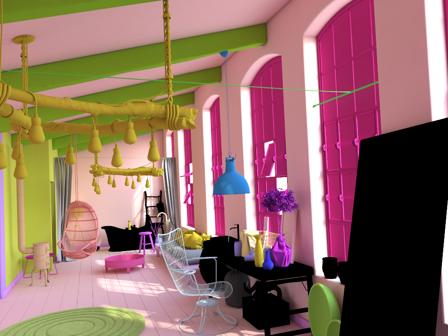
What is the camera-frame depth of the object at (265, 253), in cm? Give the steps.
Edge pixels: (265, 248), (265, 260)
Real span across the view ≈ 15.4 cm
Apparent span = 260 − 248 = 12 px
Focal length ≈ 390 px
Distance from the camera = focal length × real span / apparent span = 390 × 15.4 / 12 = 500.5 cm
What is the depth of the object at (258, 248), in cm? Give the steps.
Edge pixels: (257, 234), (259, 267)
Real span across the view ≈ 40.8 cm
Apparent span = √((259 − 257)² + (267 − 234)²) = 33 px
Distance from the camera = focal length × real span / apparent span = 390 × 40.8 / 33 = 482.2 cm
